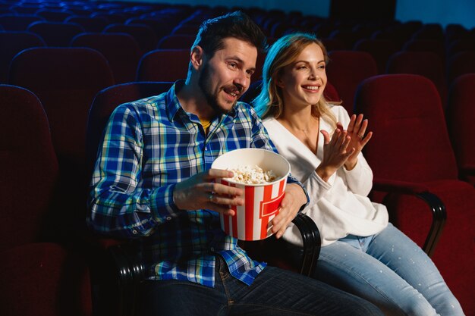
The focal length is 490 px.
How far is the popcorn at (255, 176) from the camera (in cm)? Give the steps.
Opposite edges: (231, 178), (277, 178)
Real span ≈ 10.6 cm
Apparent span = 277 - 231 = 46 px
Depth = focal length · real span / apparent span = 490 · 10.6 / 46 = 112.9 cm
